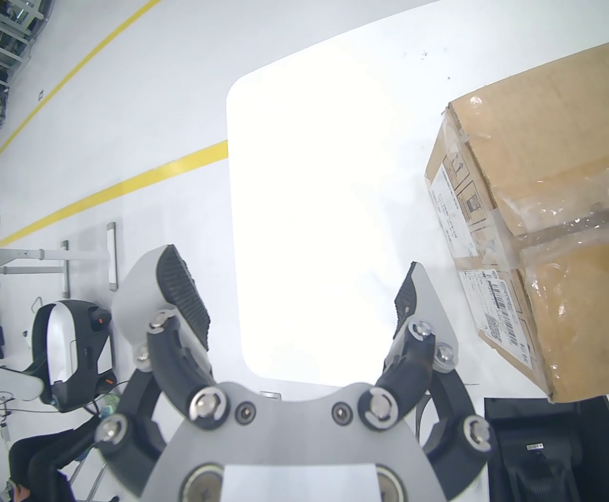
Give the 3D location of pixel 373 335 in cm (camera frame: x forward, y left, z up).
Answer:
(34.6, -11.8, -12.6)

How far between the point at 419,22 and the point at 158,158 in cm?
153.0

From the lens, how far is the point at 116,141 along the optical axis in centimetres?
155.9

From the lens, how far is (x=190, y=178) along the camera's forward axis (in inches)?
51.00

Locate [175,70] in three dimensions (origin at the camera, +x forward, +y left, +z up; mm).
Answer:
(1362, 769, 1161)

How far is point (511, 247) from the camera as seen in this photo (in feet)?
0.511

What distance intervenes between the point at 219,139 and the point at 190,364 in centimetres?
138.4

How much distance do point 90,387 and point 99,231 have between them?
1.052 meters

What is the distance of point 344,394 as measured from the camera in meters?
0.062

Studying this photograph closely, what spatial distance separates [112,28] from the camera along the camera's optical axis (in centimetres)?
165.7

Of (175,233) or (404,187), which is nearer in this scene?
(404,187)

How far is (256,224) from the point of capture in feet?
1.408

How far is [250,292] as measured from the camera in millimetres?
430

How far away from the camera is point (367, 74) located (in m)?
0.357

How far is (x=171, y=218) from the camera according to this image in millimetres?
1341

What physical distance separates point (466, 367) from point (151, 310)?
0.384 m

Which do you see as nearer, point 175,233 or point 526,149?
point 526,149

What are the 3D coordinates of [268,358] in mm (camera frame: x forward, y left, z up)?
(412, 51, -192)

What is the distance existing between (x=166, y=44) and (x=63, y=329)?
1913 millimetres

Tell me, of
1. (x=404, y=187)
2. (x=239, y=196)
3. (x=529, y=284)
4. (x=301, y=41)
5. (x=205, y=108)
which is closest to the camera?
(x=529, y=284)

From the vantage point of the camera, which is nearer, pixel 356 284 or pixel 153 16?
pixel 356 284

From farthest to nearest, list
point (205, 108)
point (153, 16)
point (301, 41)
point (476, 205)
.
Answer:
point (153, 16) > point (205, 108) > point (301, 41) > point (476, 205)

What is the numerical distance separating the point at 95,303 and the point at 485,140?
2.195 m
